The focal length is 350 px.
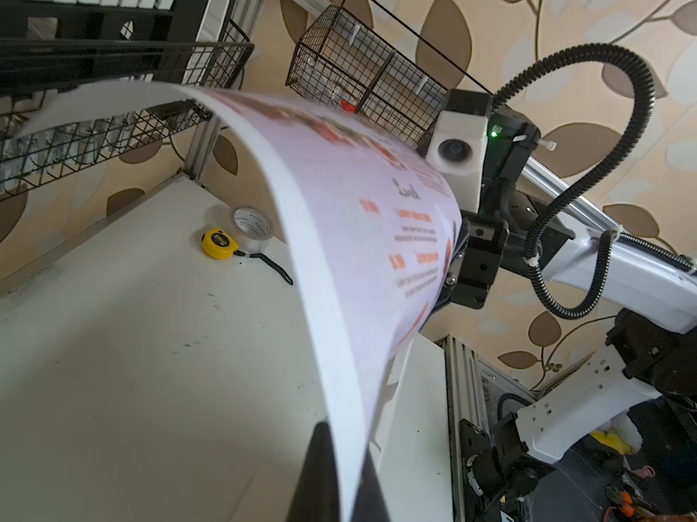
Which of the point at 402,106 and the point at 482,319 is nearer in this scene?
the point at 402,106

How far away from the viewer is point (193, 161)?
783 millimetres

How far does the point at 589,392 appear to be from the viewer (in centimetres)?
50.3

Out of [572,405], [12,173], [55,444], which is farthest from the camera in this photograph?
[572,405]

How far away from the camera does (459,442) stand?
2.271 ft

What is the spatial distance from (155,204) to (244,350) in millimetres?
327

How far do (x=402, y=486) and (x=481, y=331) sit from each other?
17.32 inches

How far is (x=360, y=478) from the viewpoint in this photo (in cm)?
7.4

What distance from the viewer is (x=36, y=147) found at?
0.178 m

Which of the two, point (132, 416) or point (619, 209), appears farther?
point (619, 209)

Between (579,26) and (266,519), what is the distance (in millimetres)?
806

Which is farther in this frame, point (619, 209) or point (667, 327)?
point (619, 209)

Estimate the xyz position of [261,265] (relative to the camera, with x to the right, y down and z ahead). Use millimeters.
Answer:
(-177, 7, 715)

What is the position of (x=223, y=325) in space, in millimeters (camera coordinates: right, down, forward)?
(-204, 98, 579)

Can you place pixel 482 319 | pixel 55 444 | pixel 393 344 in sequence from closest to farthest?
pixel 393 344 → pixel 55 444 → pixel 482 319

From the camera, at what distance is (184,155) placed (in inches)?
30.14

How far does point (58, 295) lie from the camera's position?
0.471 metres

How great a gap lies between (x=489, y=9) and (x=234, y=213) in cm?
56.6

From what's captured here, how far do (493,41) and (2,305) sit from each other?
0.802 meters

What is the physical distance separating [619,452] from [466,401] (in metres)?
0.474

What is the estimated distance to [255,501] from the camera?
0.447 meters

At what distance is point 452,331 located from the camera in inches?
36.05

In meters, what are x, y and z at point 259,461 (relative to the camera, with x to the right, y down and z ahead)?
(-0.119, 0.247, 0.480)
